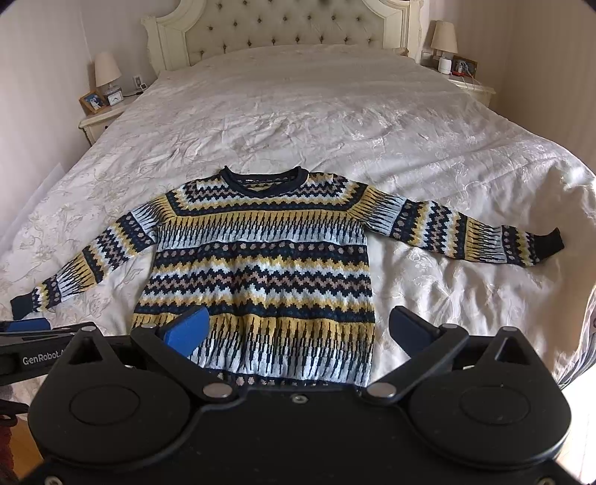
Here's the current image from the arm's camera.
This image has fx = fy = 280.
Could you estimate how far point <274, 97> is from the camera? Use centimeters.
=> 93.6
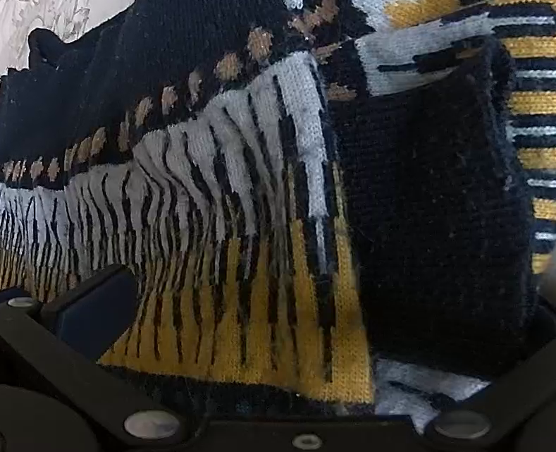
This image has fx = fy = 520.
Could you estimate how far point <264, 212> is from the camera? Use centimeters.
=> 13.7
